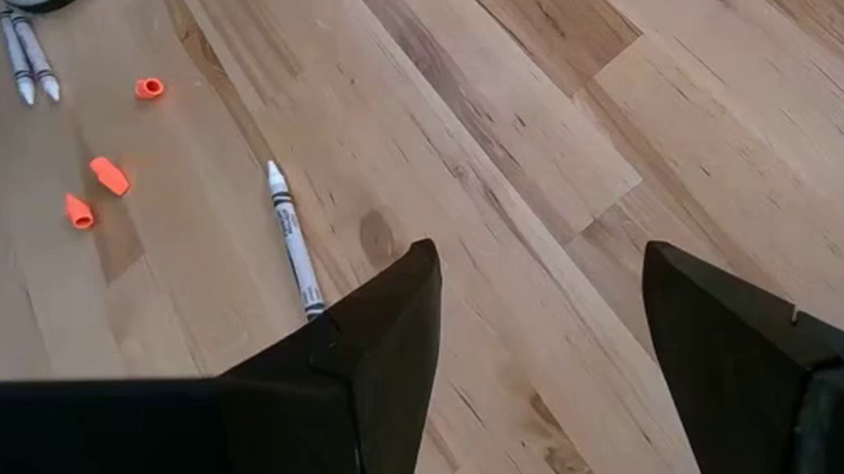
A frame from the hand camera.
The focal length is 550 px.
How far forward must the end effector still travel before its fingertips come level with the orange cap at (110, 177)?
approx. 0.20 metres
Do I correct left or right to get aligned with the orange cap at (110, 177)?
left
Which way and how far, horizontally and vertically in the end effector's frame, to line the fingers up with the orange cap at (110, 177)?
0.24 metres left / 0.06 metres down
